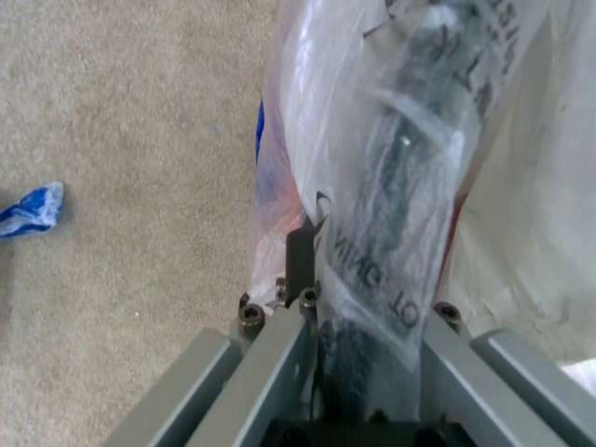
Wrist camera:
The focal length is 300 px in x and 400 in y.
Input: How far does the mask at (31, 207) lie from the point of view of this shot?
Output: 33.7 cm
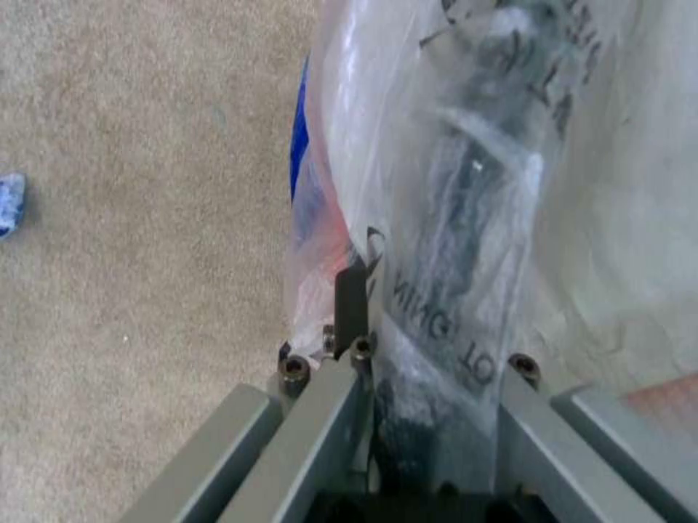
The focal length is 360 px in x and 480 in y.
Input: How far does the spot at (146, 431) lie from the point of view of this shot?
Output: 37.8 cm
